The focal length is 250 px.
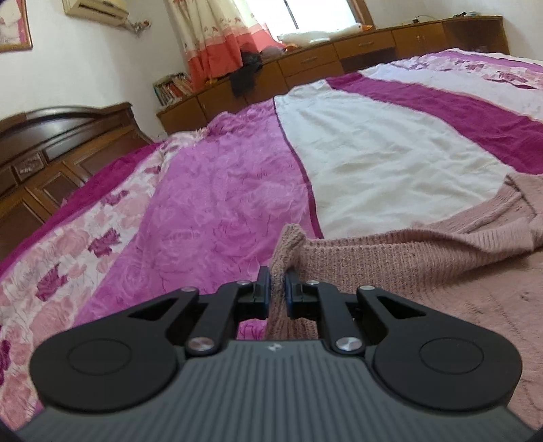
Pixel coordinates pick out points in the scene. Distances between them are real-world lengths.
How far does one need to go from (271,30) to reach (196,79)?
95.9 cm

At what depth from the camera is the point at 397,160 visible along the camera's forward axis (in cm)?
34.6

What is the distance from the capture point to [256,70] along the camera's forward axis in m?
1.918

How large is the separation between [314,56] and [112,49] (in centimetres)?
178.0

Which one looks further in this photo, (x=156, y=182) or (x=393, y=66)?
(x=393, y=66)

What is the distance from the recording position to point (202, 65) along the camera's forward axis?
2.019 metres

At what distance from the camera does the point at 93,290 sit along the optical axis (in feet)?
1.131

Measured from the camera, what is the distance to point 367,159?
0.379 metres

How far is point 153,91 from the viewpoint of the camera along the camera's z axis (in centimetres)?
211.2

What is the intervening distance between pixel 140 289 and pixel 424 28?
8.839 feet

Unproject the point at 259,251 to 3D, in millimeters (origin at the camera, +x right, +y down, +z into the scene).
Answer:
(-19, 51, 305)

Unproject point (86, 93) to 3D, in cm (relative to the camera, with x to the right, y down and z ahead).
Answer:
(-119.9, -73.9, 114.4)

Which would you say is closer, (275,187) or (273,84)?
(275,187)

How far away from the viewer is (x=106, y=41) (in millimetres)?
1400

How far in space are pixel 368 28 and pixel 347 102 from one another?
6.193 feet

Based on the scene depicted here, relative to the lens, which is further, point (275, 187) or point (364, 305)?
point (275, 187)

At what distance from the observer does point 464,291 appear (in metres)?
0.137

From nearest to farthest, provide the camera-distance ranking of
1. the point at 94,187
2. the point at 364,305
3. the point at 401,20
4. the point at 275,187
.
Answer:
the point at 364,305
the point at 275,187
the point at 94,187
the point at 401,20

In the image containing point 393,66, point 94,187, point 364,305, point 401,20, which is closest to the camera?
point 364,305

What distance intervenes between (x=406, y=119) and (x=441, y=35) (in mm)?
2088

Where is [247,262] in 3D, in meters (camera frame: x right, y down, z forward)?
(-0.033, 0.063, 0.295)

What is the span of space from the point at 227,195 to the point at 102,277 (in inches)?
11.45

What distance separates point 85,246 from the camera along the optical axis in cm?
45.0
